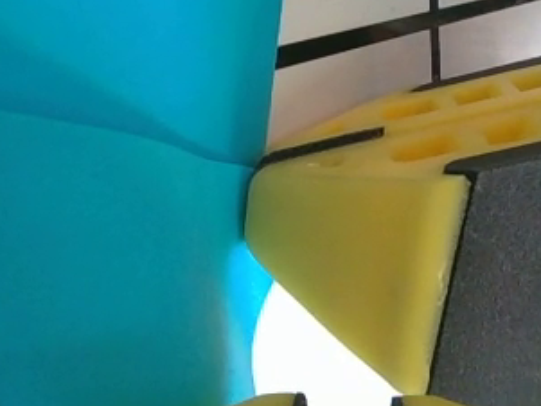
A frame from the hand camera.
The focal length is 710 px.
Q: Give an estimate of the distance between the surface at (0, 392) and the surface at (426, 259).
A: 58 mm
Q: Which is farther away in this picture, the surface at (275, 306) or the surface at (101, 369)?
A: the surface at (275, 306)
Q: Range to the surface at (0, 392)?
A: 97 mm
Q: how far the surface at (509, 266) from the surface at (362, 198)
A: 22 mm
